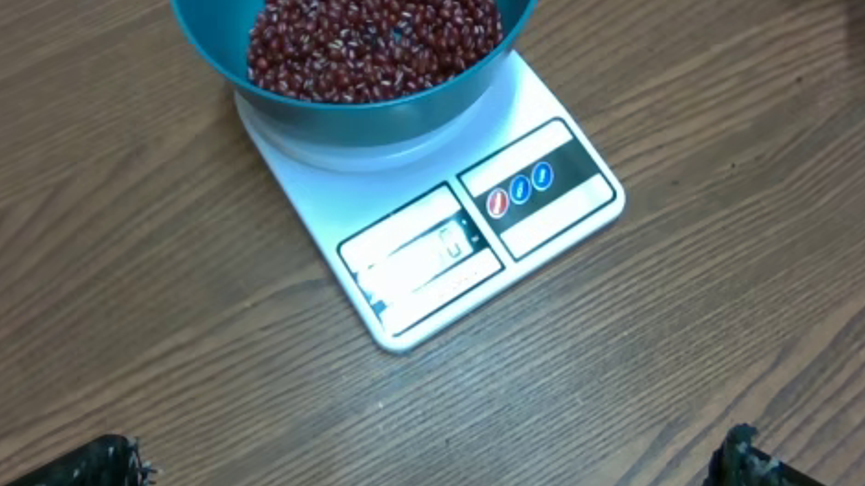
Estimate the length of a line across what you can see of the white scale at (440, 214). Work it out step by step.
Physical size ~ 15.1 cm
Edges: (309, 231), (544, 85)
Size in pixels = sqrt((544 - 309)**2 + (231 - 85)**2) = 277 px
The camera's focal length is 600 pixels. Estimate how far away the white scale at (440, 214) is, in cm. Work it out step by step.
Depth = focal length * physical size / size in pixels = 600 * 15.1 / 277 = 32.7 cm
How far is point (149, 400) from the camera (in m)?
0.298
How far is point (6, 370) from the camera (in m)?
0.304
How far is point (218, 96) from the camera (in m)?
0.361
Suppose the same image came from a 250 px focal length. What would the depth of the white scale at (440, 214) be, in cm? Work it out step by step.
Depth = focal length * physical size / size in pixels = 250 * 15.1 / 277 = 13.6 cm
